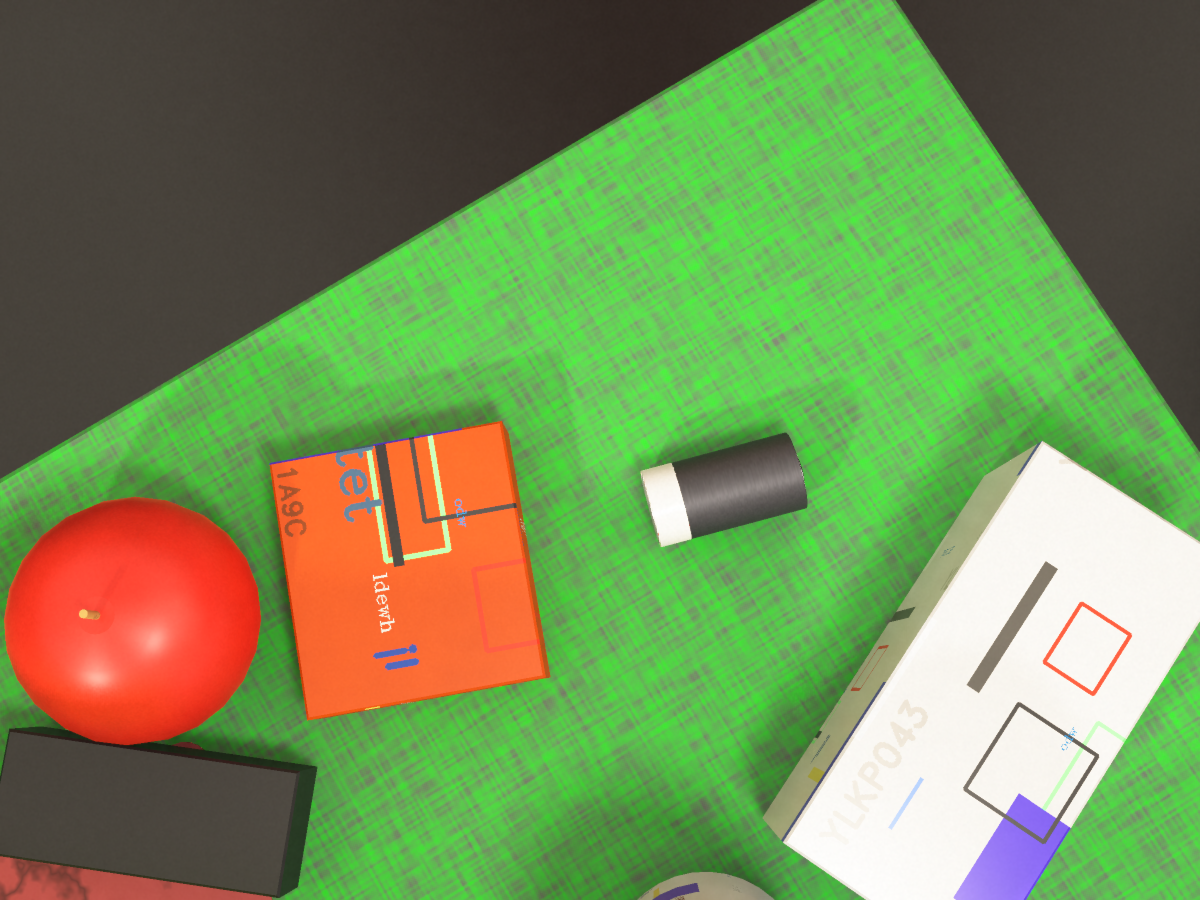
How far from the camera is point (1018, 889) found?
0.42m

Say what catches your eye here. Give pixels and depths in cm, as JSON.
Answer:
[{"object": "box", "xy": [408, 571], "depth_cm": 49.2}, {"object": "battery", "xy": [724, 489], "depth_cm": 49.4}]

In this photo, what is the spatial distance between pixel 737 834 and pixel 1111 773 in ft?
0.41

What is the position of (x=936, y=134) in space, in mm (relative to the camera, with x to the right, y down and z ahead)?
(117, -110, 536)

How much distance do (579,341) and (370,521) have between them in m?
0.10

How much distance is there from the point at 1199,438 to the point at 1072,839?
945 mm

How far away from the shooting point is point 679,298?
1.740 feet

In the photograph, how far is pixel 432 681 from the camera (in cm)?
48.7

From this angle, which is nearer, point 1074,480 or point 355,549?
point 1074,480

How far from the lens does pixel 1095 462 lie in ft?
1.70

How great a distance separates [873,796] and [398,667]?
0.15 meters

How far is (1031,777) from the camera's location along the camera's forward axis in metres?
0.43

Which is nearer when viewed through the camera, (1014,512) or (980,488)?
(1014,512)

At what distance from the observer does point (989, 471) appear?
0.52m

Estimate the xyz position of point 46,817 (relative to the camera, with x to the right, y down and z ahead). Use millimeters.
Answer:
(-173, 115, 483)

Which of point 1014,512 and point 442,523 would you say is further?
point 442,523

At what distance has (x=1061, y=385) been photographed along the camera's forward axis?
52.2 centimetres

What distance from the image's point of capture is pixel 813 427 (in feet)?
1.71
